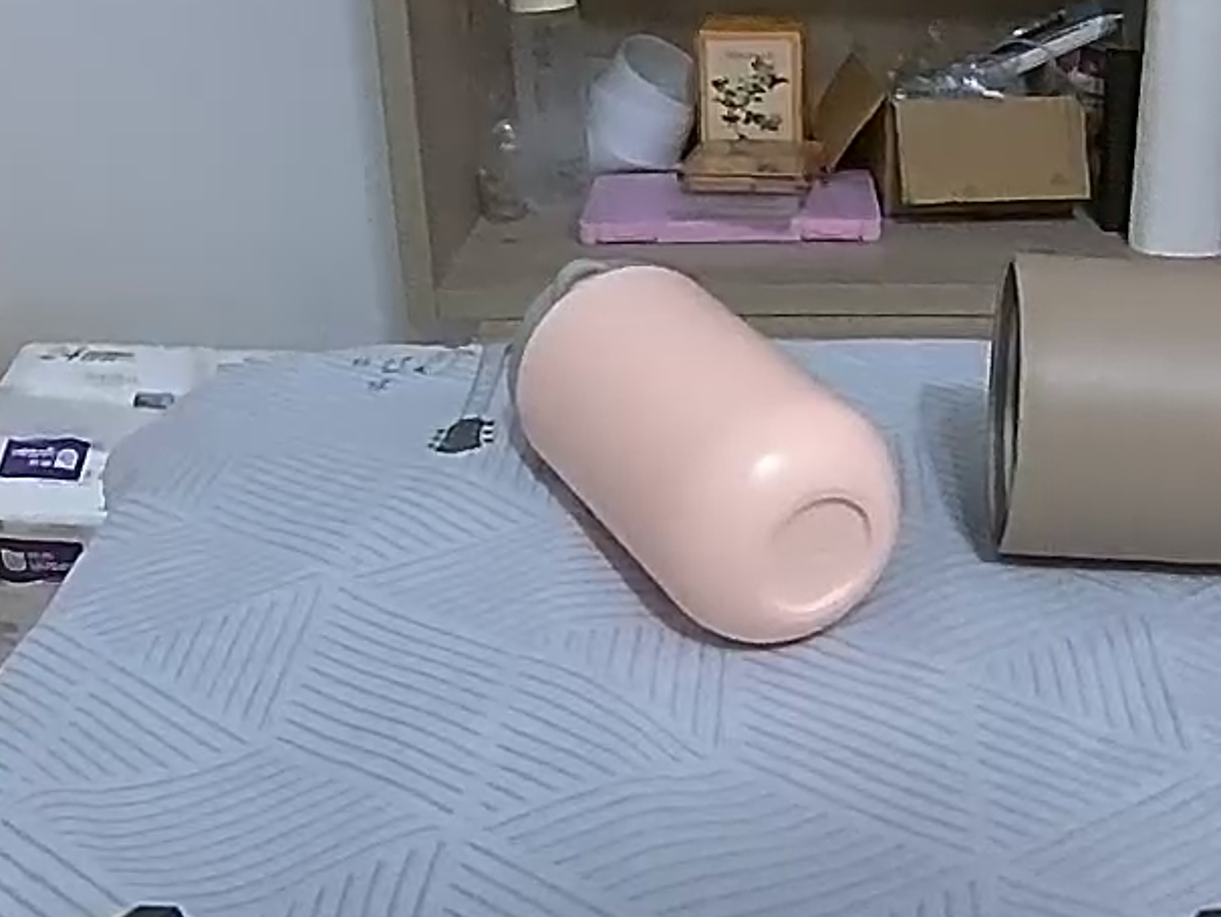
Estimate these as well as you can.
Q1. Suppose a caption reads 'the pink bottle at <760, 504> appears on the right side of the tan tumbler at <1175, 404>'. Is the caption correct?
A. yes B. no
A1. B

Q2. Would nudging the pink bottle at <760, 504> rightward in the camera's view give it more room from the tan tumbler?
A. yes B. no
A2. B

